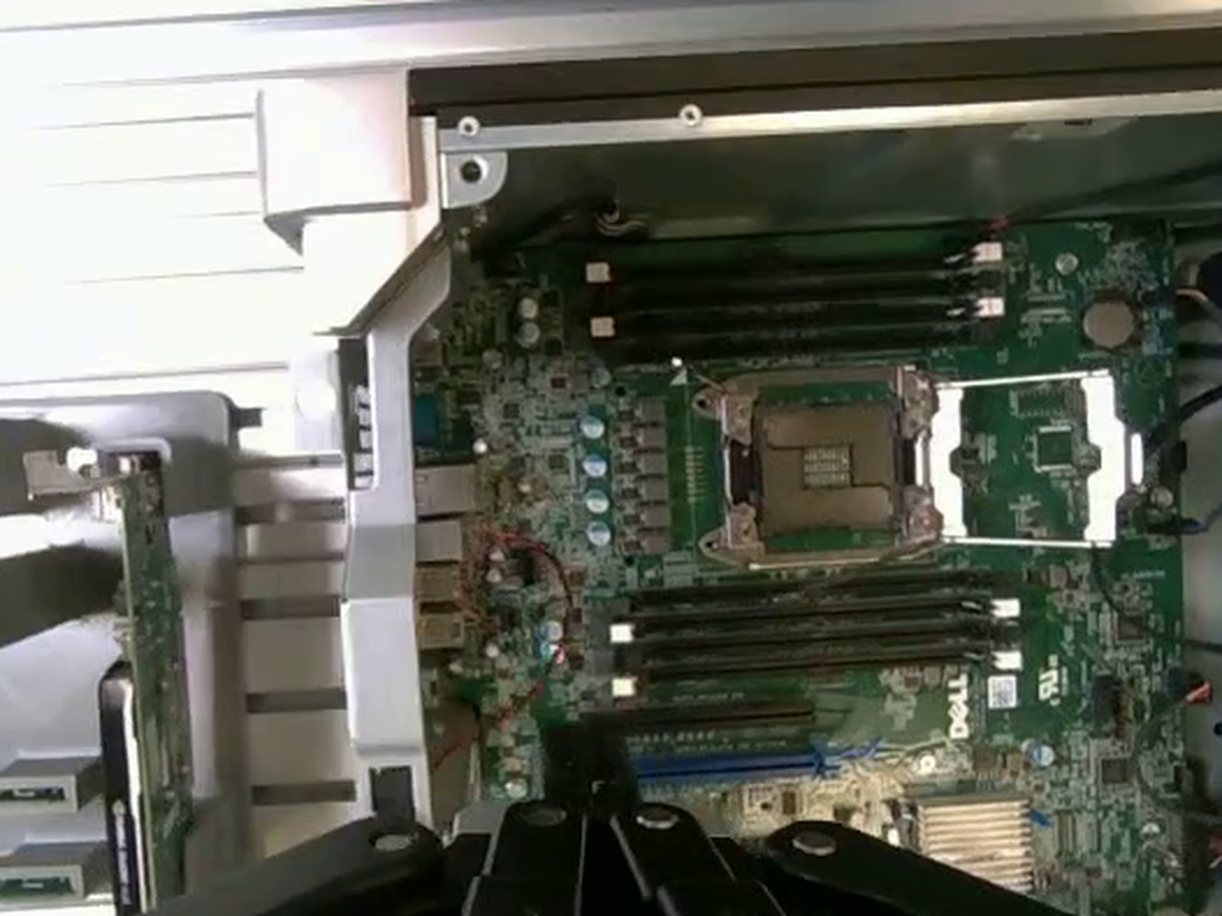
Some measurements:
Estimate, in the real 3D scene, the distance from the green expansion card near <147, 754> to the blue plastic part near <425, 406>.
Straight line: 159 mm.

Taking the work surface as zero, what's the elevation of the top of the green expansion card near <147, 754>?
Its top is 81 mm up.

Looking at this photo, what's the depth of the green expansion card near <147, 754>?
About 306 mm from the camera.

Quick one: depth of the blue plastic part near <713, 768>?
About 364 mm.

